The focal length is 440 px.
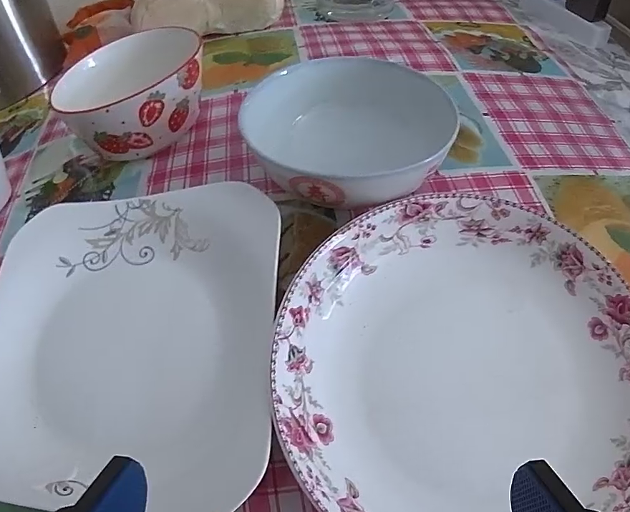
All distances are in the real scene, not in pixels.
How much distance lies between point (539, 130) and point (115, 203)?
294 millimetres

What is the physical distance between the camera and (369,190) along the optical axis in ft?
0.65

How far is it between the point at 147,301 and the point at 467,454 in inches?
6.73

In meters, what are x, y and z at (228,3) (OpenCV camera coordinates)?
(-0.083, -0.250, 0.376)

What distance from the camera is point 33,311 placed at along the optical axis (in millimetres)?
212

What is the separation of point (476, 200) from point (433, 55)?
0.701 ft

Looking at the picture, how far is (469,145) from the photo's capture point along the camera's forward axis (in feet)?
0.93

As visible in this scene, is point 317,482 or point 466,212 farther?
point 466,212

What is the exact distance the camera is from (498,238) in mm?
216

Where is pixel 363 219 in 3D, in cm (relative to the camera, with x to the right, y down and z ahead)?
(2.2, -1.7, 20.6)

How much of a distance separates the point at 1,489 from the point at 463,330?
227mm

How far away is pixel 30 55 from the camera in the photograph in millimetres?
384

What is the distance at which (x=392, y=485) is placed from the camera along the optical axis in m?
0.16

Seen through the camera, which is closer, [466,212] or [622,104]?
[466,212]

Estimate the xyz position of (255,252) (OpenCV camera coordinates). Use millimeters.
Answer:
(-28, -2, 204)

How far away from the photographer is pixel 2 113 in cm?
39.1

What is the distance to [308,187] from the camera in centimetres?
20.1

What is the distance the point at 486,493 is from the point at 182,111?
0.925 feet

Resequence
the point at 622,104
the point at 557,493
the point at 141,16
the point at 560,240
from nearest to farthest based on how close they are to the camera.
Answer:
the point at 557,493 → the point at 560,240 → the point at 622,104 → the point at 141,16

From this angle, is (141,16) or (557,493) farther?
(141,16)

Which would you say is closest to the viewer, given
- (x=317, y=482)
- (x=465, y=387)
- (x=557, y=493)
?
(x=557, y=493)

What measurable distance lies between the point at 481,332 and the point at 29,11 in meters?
0.53

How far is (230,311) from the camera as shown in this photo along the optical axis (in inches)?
8.05
